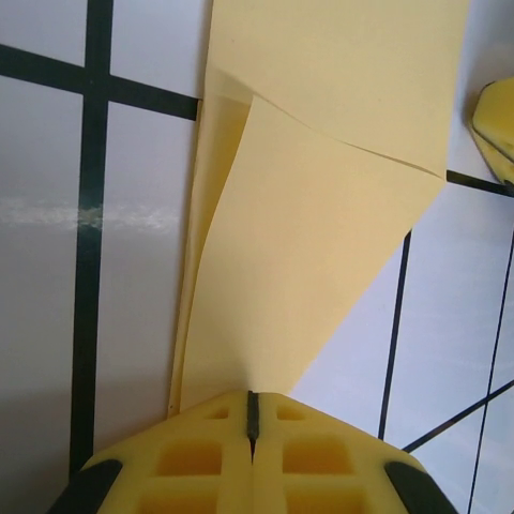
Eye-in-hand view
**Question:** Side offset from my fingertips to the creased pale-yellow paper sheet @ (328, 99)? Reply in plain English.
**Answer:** The TCP must translate sideways to align with the creased pale-yellow paper sheet @ (328, 99), by 1.8 centimeters right.

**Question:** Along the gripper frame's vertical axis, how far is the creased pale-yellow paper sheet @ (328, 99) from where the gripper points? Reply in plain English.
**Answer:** The up/down move of the end effector in its own frame that lines it up with the creased pale-yellow paper sheet @ (328, 99) is 6.2 centimeters up.

